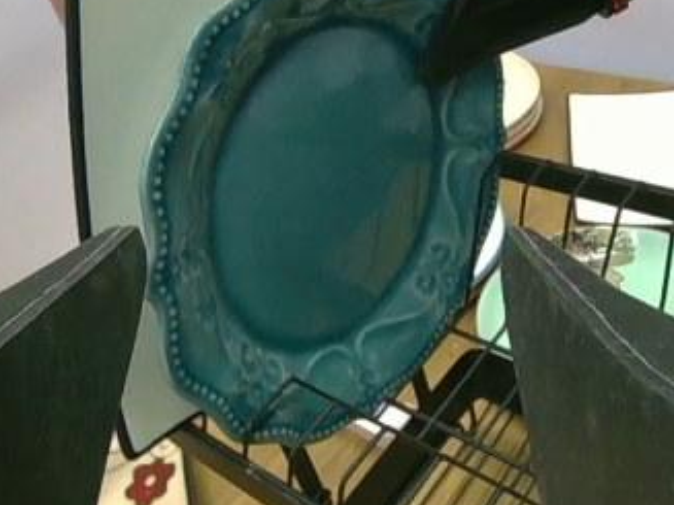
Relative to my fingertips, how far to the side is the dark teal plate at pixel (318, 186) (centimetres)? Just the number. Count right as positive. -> -0.8
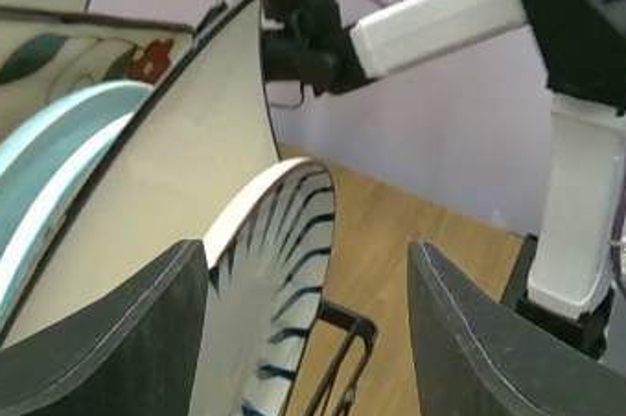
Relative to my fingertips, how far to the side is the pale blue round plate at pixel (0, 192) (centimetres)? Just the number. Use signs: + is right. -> -12.0
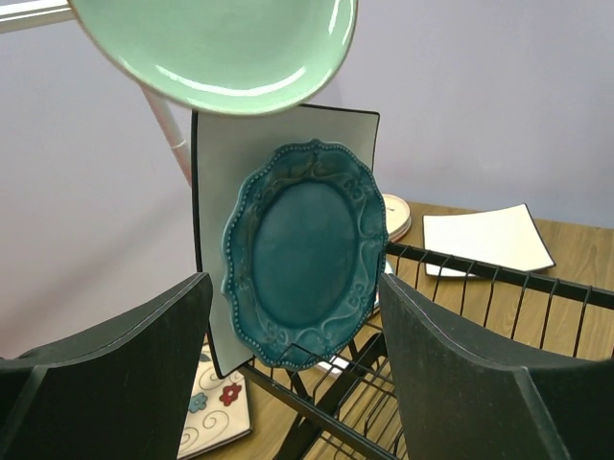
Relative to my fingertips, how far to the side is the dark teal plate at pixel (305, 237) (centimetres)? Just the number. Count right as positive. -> 0.3
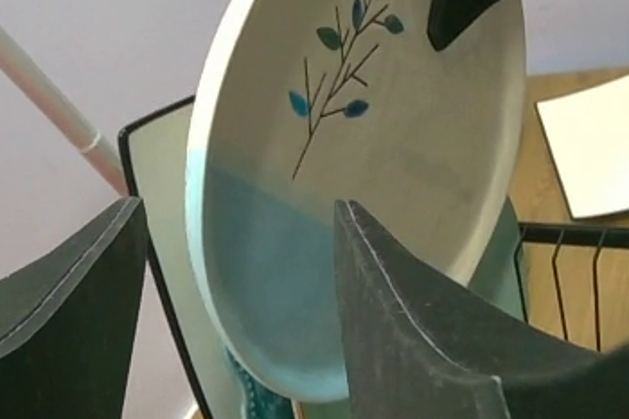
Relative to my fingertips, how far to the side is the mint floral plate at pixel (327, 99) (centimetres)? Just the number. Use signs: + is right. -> 2.9
